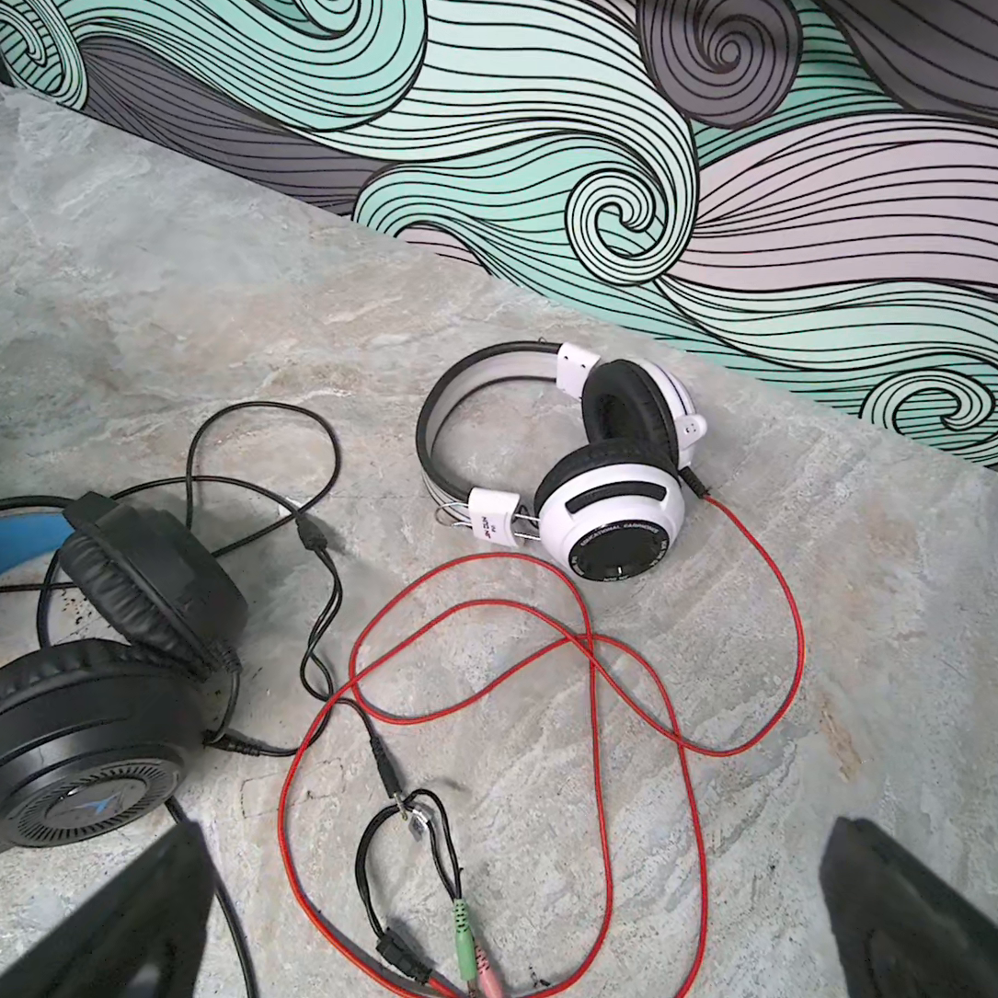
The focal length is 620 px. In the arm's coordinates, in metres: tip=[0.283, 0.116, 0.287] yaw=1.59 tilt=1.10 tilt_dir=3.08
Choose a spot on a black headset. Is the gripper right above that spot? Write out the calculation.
Black headset: at (58, 768)
Where the gripper would land: (427, 941)
Error right in the picture: about -0.156 m
Error up in the picture: about 0.051 m
Picture right, in the arm's axes = (cos(yaw), sin(yaw)) = (cos(1.59), sin(1.59)) = (-0.019, 1.000)
Picture up, in the arm's axes = (-sin(yaw), cos(yaw)) = (-1.000, -0.019)
Move = error right * picture right + error up * picture up = -0.156 * (-0.019, 1.000) + 0.051 * (-1.000, -0.019) = (-0.048, -0.157) m
Target = tip + move = (0.283, 0.116) + (-0.048, -0.157) = (0.235, -0.041) m
Length of the move = sqrt((-0.048)^2 + (-0.157)^2) = 0.164 m
Lined up (within 0.02 m)? 0.164 >= 0.02, so no
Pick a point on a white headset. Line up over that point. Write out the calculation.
White headset: at (613, 522)
Where the gripper would land: (427, 941)
Error right in the picture: about 0.096 m
Error up in the picture: about 0.196 m
Picture right, in the arm's axes = (cos(yaw), sin(yaw)) = (cos(1.59), sin(1.59)) = (-0.019, 1.000)
Picture up, in the arm's axes = (-sin(yaw), cos(yaw)) = (-1.000, -0.019)
Move = error right * picture right + error up * picture up = 0.096 * (-0.019, 1.000) + 0.196 * (-1.000, -0.019) = (-0.198, 0.092) m
Target = tip + move = (0.283, 0.116) + (-0.198, 0.092) = (0.085, 0.208) m
Length of the move = sqrt((-0.198)^2 + 0.092^2) = 0.218 m
Lined up before the move (within 0.02 m)? 0.218 >= 0.02, so no
